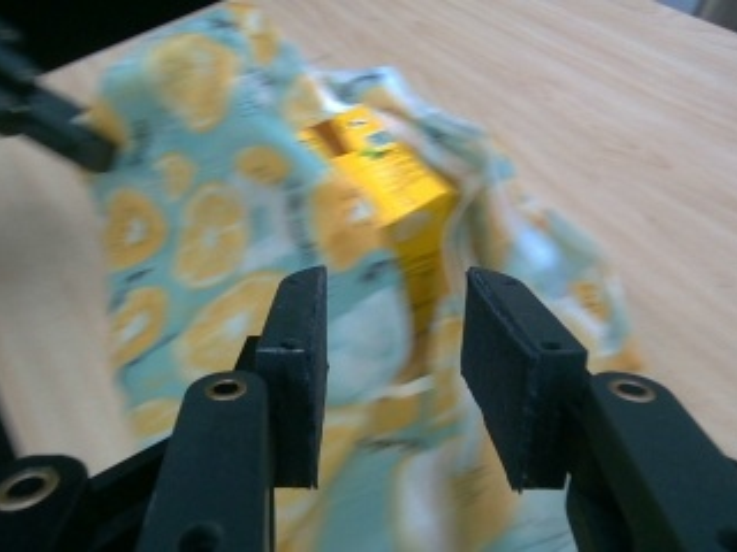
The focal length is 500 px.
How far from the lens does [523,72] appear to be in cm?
40.7

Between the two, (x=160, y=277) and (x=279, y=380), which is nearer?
(x=279, y=380)

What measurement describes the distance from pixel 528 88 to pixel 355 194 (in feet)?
0.896

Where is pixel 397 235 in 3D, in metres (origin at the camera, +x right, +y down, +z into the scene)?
(0.010, -0.015, 0.186)

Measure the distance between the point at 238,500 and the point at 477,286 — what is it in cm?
6.1

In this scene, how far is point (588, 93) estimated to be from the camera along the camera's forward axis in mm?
388

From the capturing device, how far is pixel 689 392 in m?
0.250

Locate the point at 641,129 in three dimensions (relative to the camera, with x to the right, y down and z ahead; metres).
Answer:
(0.195, -0.105, 0.362)

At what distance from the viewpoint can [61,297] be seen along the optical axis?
0.958 feet

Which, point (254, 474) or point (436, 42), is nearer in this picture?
point (254, 474)

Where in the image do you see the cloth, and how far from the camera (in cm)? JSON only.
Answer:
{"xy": [178, 242], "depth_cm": 22.4}

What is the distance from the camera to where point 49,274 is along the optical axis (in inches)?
11.89

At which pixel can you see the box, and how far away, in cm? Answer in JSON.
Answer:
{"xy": [390, 192], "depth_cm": 18.5}

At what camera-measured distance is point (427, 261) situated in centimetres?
21.2

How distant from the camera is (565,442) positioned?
0.075 meters

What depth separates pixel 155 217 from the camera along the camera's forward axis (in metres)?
0.229

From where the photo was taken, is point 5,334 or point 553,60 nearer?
point 5,334

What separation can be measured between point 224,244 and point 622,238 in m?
0.235

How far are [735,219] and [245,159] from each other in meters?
0.298
